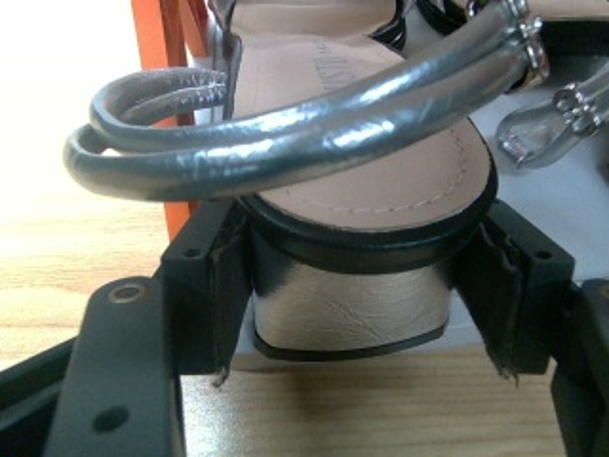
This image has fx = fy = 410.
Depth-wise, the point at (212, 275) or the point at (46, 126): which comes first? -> the point at (212, 275)
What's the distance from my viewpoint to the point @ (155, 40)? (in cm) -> ~10.0 cm
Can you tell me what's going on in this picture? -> A black gripper is positioned around the heel of a sandal with shiny straps and a beige insole, with other footwear behind it and a light wood surface below.
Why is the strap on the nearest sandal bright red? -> The strap isn't red; it's a shiny silver-grey.
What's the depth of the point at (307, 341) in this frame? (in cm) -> ~8.7 cm
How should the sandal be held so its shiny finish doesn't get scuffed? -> Grip the heel gently.
